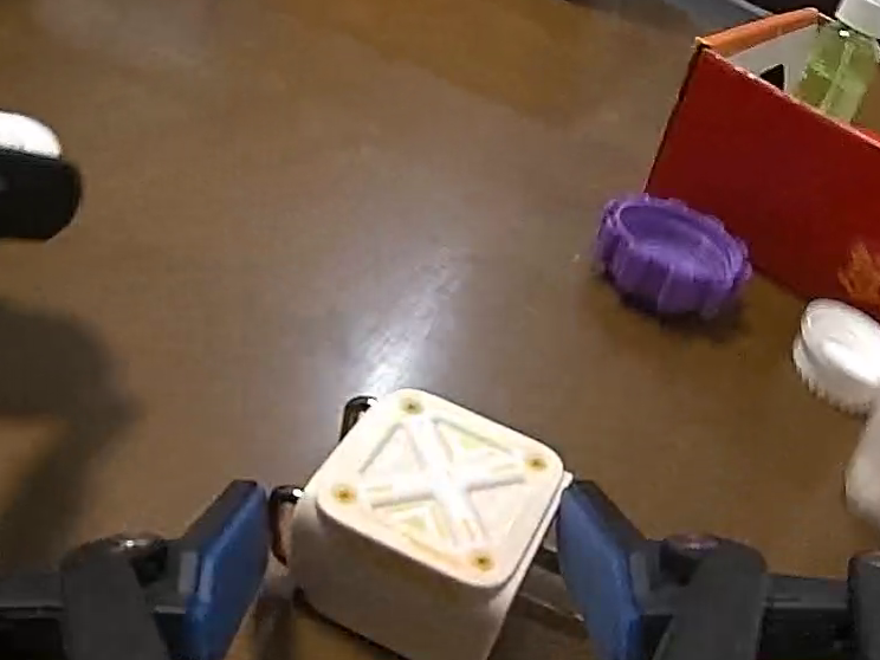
### Tell me how wide the cream cube-shaped block seen at 431,542 is. A rough figure will do.
4 cm

### The cream cube-shaped block seen at 431,542 is how far from the camera? A rough figure will do.
13 cm

